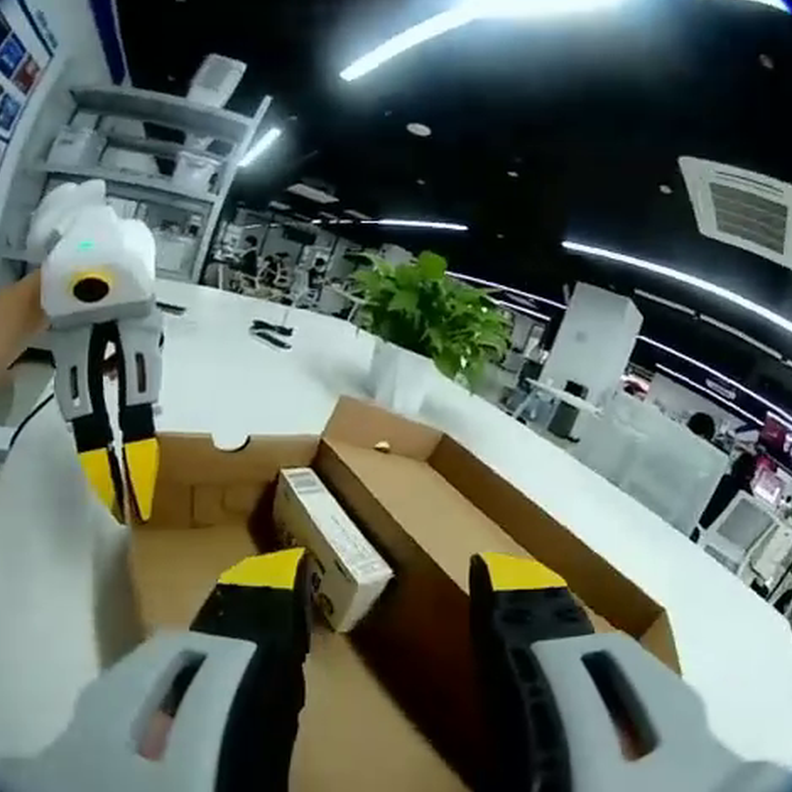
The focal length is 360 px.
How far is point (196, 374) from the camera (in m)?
0.531
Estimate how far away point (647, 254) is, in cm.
266.1
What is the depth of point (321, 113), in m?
2.761
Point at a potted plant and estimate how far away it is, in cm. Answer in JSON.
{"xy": [433, 316], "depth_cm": 67.3}
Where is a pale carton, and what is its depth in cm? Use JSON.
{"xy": [331, 526], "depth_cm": 22.2}
